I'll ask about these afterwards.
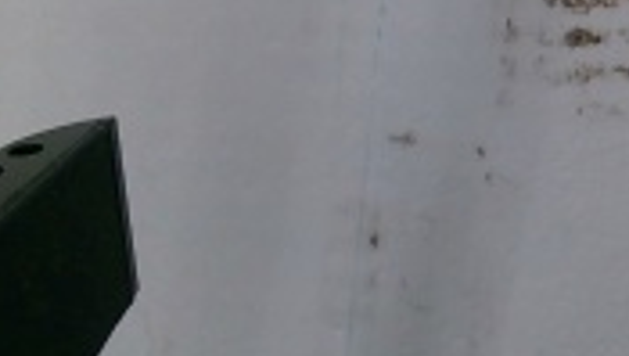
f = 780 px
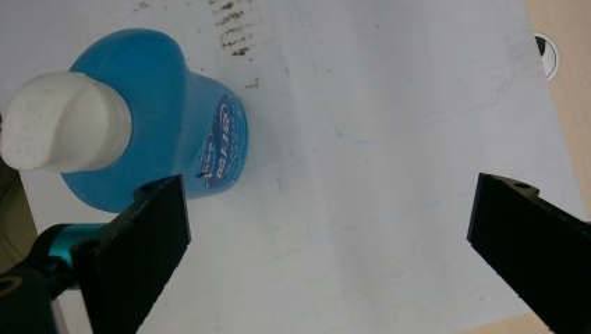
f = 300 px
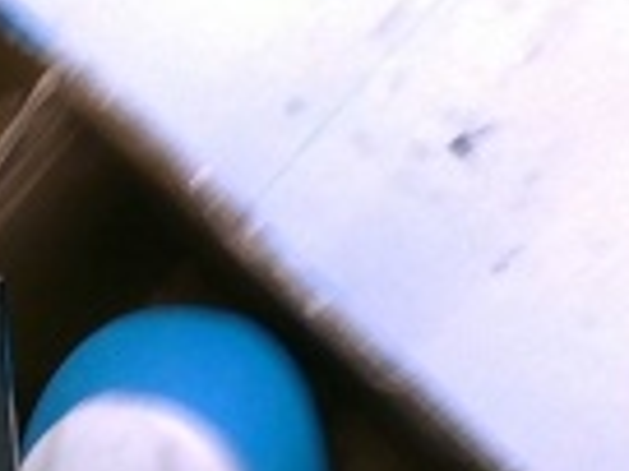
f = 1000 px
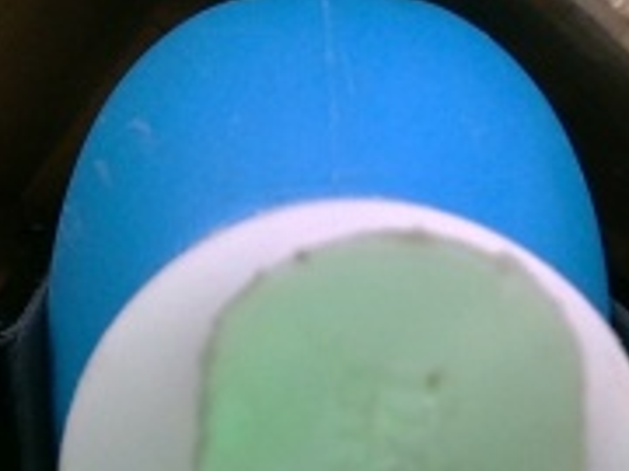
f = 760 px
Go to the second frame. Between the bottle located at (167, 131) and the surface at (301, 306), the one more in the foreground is the bottle located at (167, 131).
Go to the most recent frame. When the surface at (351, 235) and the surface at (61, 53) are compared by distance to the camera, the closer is the surface at (351, 235).
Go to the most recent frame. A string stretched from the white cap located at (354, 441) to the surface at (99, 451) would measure 21 mm.
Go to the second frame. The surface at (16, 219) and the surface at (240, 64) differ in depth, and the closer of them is the surface at (240, 64).
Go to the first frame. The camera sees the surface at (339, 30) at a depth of 232 mm.
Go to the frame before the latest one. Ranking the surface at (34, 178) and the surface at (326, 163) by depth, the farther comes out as the surface at (326, 163).
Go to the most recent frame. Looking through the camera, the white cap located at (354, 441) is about 60 mm away.
